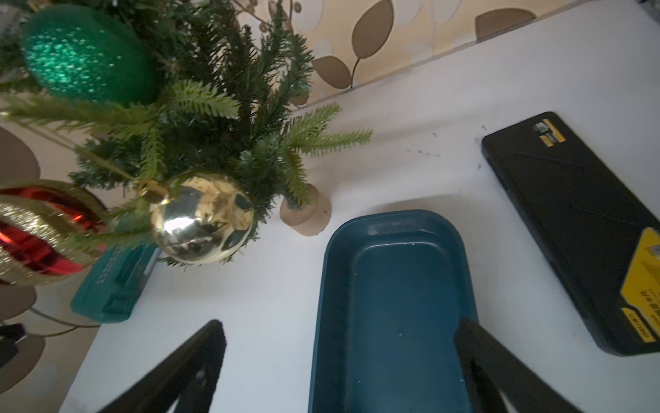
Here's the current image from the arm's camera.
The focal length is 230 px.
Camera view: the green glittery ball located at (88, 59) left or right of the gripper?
Left
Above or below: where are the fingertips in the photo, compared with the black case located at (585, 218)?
Below
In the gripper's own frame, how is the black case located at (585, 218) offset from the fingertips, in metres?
Right: 0.259 meters; down: 0.033 meters; forward: 0.147 meters
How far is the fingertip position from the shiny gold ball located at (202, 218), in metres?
0.100 meters
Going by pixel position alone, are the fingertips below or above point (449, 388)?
Above
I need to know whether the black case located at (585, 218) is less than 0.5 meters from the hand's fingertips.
Yes
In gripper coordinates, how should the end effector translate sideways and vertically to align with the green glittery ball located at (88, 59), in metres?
Left: 0.140 meters; up: 0.097 meters
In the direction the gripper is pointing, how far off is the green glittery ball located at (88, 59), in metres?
0.085 meters
